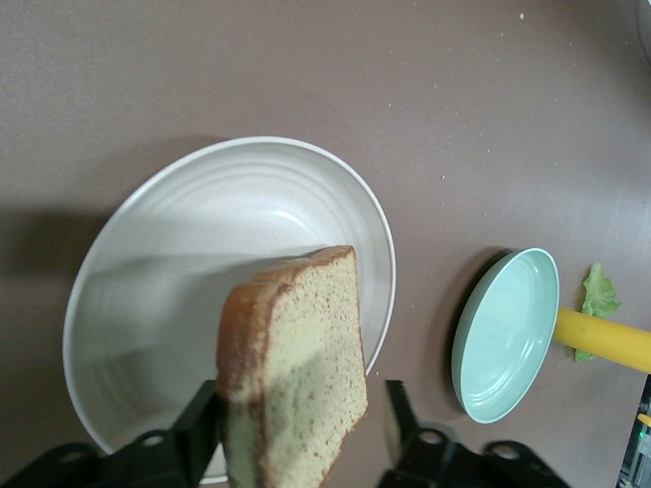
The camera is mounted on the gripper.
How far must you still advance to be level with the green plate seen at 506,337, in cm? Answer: 31 cm
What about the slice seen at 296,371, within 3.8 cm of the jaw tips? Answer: Yes
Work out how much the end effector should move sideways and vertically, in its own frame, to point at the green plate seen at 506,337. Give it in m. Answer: Right by 0.23 m and down by 0.07 m
